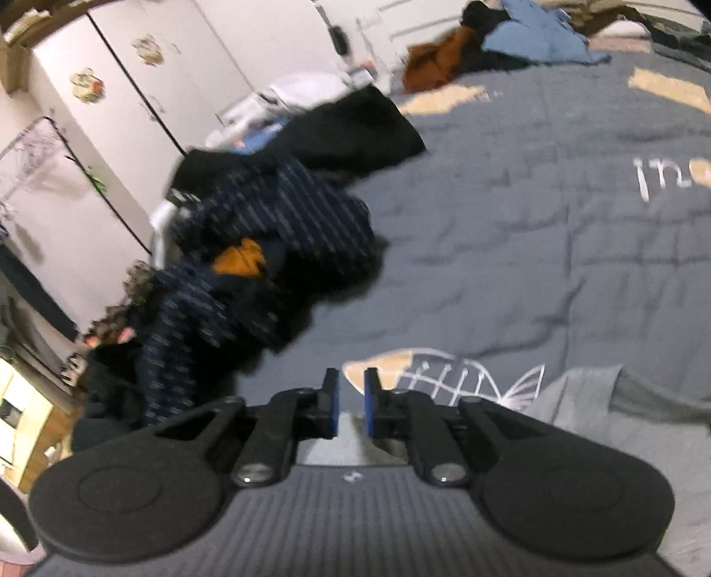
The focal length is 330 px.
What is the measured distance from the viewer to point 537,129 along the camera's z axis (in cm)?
36.9

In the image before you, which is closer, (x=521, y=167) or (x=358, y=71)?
(x=521, y=167)

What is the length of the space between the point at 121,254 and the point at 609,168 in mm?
2313

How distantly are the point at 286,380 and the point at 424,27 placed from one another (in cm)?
166.4

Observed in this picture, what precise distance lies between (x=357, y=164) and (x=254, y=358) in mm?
308

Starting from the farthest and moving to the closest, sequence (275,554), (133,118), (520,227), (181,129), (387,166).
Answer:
1. (181,129)
2. (133,118)
3. (387,166)
4. (520,227)
5. (275,554)

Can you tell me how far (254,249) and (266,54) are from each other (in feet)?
6.957

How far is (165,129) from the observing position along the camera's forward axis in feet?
4.950

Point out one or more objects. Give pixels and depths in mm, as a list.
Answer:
- grey quilt (533,221): 263 mm

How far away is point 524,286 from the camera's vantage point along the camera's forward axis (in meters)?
0.225

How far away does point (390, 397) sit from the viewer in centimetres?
9.6

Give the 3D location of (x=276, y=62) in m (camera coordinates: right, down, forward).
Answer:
(-0.490, -1.530, 1.713)

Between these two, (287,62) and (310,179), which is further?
(287,62)

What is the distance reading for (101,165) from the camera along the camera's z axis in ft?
4.322

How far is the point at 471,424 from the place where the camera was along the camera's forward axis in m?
0.074

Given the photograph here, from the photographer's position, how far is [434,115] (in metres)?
0.549

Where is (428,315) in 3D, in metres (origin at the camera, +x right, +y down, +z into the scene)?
(0.058, 0.014, 0.248)

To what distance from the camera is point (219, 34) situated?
1.617 metres
